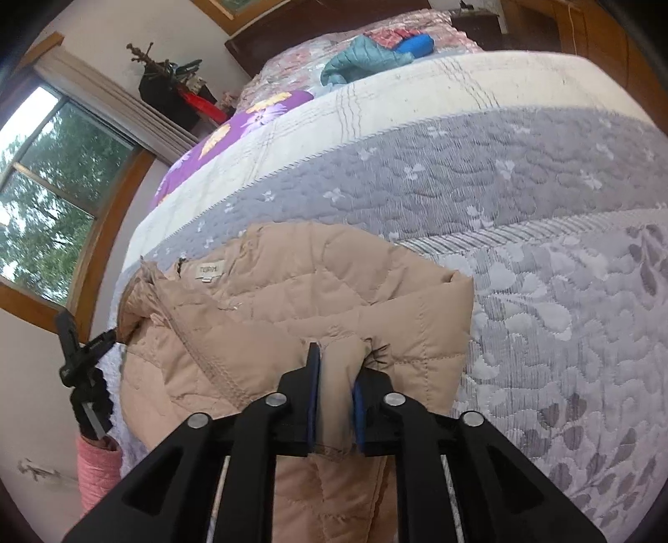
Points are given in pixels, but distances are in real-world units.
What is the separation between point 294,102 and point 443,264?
845mm

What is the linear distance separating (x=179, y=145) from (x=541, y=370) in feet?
7.36

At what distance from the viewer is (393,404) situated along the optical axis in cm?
7.4

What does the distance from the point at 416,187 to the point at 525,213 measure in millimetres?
99

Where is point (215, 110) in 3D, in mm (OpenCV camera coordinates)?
(-1010, -1480, 1628)

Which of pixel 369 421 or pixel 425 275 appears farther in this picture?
pixel 425 275

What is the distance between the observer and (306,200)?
0.27 m

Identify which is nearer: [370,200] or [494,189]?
[494,189]

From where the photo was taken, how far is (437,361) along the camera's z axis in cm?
12.8

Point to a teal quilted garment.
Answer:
[358, 58]

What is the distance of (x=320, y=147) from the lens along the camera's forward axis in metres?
0.30

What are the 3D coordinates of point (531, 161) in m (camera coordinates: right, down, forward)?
(0.178, -0.111, 0.159)

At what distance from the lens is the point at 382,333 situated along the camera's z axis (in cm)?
13.6

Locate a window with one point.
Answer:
(45, 188)

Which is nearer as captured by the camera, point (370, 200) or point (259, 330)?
point (259, 330)

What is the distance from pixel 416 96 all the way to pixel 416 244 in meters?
0.23

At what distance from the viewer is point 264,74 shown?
1.52m

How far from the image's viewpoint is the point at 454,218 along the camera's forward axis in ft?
0.60

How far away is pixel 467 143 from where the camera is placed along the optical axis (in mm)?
197
